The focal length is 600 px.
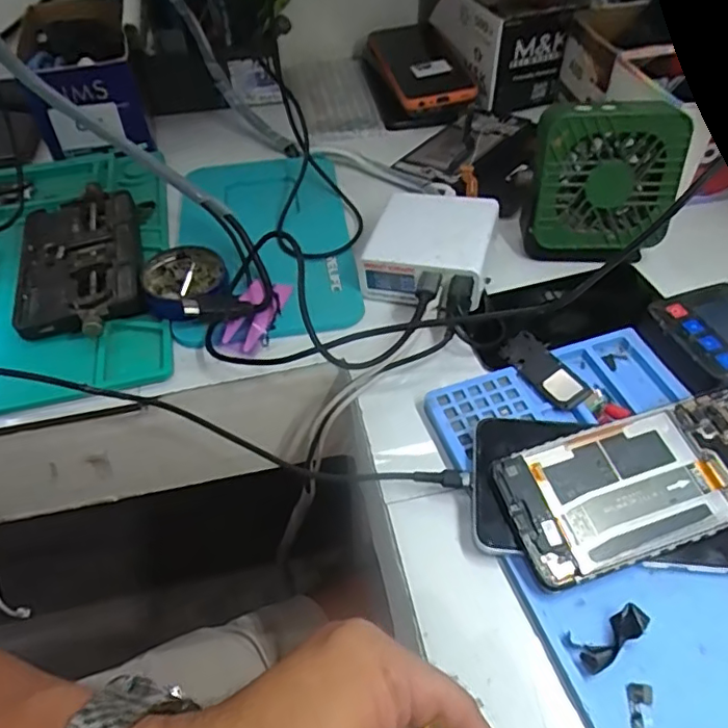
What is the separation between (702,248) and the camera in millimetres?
491

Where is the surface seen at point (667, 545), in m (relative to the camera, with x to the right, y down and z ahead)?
(0.151, 0.090, 0.298)

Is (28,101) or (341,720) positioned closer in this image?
(341,720)

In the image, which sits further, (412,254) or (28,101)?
(28,101)

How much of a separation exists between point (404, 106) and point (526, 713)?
53.0 cm

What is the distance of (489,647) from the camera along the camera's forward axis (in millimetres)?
289

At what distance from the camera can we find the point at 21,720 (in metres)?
0.220

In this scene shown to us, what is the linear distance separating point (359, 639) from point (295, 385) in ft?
0.708

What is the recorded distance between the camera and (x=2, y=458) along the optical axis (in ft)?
1.330

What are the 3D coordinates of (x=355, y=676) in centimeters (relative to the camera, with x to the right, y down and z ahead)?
(-0.3, 11.3, 21.7)

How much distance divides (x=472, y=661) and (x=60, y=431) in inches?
11.55

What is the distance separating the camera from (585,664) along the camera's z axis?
0.900 ft

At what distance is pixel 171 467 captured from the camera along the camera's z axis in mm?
456

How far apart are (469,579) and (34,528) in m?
0.457

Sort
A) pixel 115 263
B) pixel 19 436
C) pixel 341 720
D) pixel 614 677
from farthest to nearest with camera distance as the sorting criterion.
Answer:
pixel 115 263 → pixel 19 436 → pixel 614 677 → pixel 341 720

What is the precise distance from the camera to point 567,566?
29.3 cm

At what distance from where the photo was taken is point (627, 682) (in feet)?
0.883

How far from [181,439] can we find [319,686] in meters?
0.255

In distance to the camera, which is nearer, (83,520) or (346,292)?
(346,292)

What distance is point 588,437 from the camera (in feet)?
1.090

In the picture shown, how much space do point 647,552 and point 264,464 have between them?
28.9cm

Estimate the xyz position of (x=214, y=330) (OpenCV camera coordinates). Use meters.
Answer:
(-0.105, -0.024, 0.421)

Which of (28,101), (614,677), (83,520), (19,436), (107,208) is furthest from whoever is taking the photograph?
(28,101)
